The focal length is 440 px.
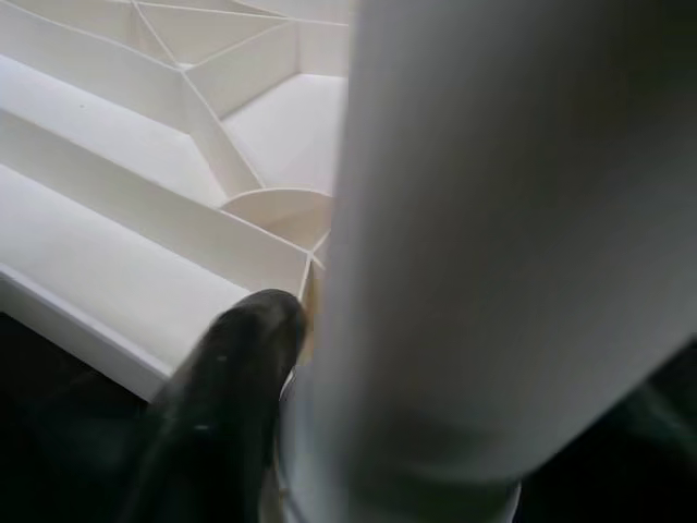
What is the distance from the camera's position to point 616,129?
61 mm

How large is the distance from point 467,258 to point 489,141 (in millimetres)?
19

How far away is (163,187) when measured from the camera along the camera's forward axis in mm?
151

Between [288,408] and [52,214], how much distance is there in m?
0.155

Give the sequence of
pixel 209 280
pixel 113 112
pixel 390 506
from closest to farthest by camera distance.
pixel 390 506
pixel 209 280
pixel 113 112

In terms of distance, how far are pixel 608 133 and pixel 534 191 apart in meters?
0.012

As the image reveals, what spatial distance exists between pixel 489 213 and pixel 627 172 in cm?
2.0

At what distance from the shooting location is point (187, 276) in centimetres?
15.8

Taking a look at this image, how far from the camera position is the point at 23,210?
0.563 feet

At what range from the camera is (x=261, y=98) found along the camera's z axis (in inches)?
9.77

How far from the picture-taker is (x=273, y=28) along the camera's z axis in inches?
9.54

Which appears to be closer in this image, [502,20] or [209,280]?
[502,20]

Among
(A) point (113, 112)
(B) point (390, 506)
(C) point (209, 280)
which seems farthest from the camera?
(A) point (113, 112)

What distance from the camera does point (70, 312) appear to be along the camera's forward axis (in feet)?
0.392

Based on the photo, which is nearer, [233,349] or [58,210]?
[233,349]

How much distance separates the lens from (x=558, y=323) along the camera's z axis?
0.221 feet

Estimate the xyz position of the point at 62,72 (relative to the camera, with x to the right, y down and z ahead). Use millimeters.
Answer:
(-153, -98, 235)

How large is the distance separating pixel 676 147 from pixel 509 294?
0.031 m

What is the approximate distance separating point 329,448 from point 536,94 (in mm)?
58

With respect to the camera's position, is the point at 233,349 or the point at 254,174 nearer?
the point at 233,349

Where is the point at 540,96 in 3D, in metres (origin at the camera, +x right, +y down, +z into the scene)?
(0.027, -0.022, 0.061)

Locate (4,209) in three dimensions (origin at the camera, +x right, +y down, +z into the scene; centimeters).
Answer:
(-13.3, -1.8, 17.0)

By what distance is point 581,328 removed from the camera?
0.068 m
